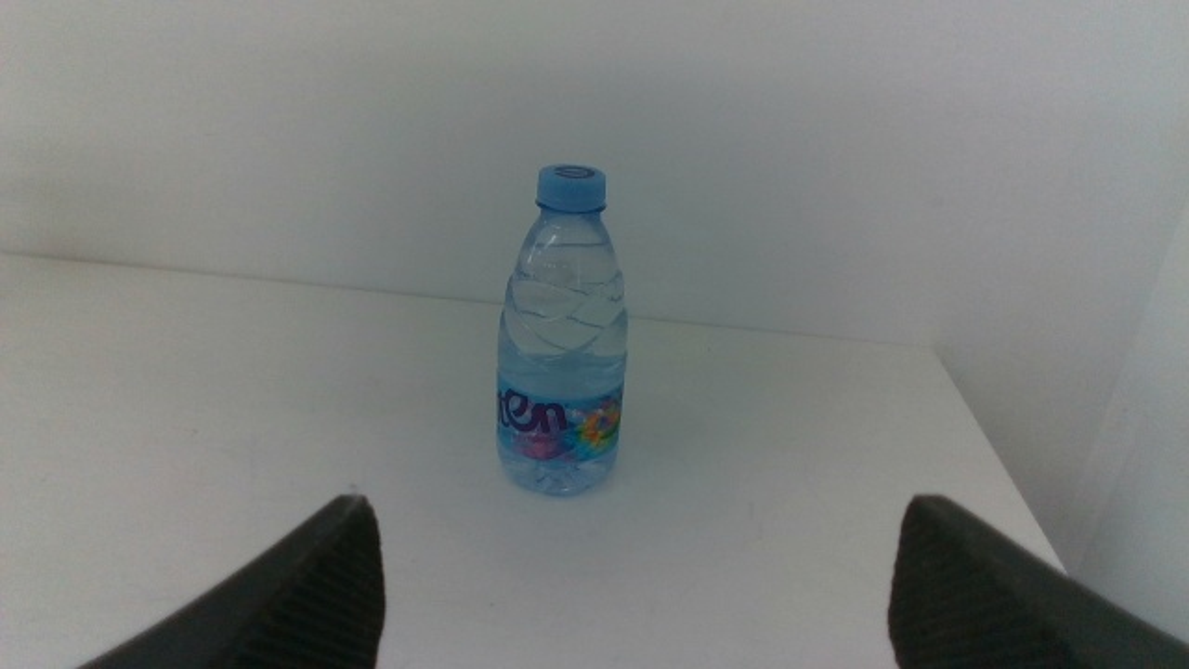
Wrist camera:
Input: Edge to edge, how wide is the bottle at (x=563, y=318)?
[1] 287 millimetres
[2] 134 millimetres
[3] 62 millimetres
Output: 3
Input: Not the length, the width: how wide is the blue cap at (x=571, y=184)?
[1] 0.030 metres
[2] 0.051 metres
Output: 1
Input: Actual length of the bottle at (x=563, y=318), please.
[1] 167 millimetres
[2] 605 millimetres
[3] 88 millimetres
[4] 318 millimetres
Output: 1
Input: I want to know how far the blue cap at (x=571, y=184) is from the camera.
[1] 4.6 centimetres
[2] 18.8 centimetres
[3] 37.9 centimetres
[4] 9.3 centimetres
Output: 3
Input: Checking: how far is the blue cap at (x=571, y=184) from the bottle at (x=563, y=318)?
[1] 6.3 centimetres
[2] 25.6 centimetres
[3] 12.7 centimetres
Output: 1
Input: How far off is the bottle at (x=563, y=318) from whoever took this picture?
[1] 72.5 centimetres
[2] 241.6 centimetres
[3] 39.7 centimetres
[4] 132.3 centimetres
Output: 3
